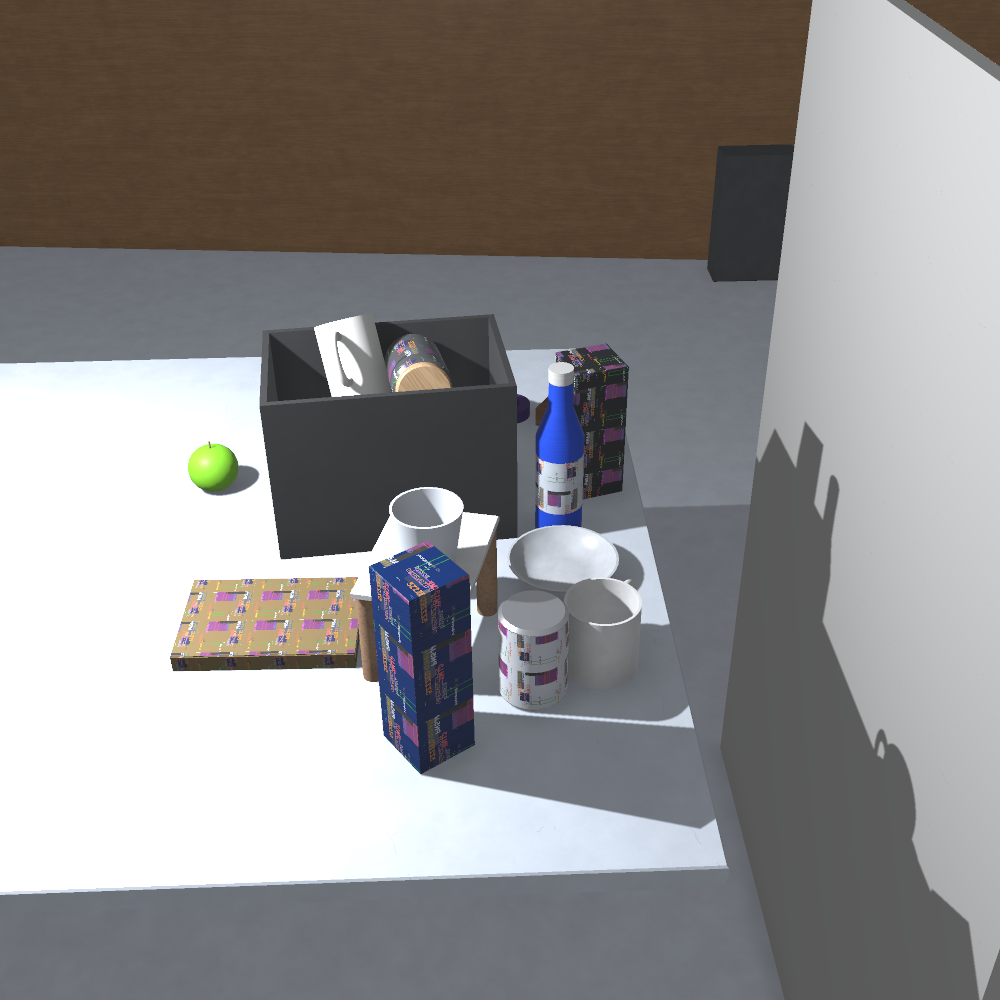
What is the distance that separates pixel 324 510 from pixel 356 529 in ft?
0.161

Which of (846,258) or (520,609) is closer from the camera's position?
(520,609)

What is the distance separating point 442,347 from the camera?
1610mm

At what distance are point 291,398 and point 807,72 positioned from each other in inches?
34.55

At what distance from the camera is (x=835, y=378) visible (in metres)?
1.669

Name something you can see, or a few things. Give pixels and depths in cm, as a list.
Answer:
- book [268, 625]: 138.8 cm
- mug [353, 356]: 152.2 cm

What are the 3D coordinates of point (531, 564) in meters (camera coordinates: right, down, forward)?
(0.039, 0.079, 1.504)

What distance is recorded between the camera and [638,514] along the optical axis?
1602mm

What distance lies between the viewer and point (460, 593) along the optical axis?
44.80 inches

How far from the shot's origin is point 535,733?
1270mm

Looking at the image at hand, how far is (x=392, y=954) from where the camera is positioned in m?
2.136

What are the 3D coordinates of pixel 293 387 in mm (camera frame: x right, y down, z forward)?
(-273, -149, 1612)

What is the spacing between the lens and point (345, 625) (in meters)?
1.387

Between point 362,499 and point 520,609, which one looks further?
point 362,499

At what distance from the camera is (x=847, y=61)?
5.176 ft

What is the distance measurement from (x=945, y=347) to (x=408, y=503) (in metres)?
0.588

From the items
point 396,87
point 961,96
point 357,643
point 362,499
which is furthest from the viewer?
point 396,87

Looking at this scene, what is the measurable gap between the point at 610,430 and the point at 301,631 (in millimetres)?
485
